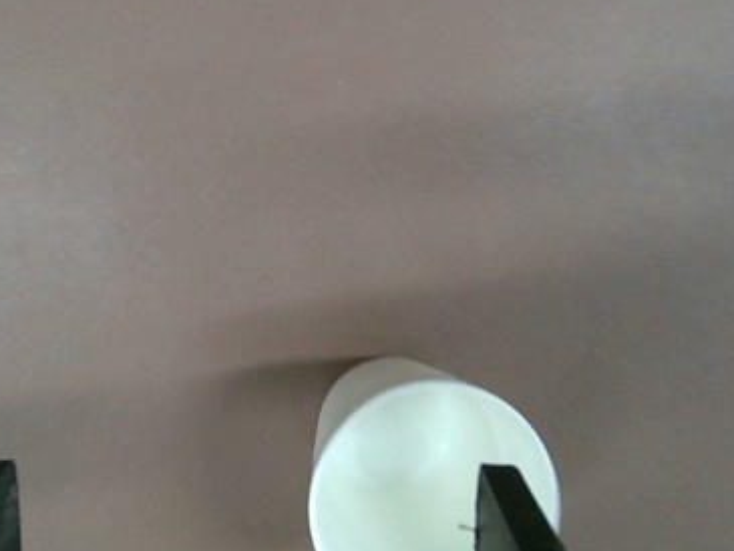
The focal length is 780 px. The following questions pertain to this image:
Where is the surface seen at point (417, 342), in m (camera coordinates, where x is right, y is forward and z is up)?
(0.020, 0.325, -0.027)

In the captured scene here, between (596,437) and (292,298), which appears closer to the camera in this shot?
(292,298)

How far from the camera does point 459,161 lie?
318mm

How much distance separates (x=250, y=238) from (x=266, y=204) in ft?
0.05

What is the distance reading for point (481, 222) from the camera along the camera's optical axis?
12.70 inches

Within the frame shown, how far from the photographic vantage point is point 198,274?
0.31 m

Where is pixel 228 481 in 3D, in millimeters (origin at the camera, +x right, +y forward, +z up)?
(-57, 320, -83)

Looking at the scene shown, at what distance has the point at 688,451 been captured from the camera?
13.63 inches

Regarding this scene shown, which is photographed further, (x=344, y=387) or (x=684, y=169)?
(x=684, y=169)

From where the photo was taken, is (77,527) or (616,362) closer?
(77,527)

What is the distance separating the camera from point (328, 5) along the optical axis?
0.996 feet

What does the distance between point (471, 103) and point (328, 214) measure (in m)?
0.07

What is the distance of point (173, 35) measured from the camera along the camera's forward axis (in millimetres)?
296

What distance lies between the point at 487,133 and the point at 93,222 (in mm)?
162

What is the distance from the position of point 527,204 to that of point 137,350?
16.9 centimetres

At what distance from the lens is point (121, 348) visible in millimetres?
308

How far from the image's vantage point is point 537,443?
25.1cm

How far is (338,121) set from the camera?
310mm

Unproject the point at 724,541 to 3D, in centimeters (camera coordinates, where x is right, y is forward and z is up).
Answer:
(15.0, 35.3, -11.2)

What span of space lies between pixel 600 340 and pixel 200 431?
16.9 cm

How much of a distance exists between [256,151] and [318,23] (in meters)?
0.06
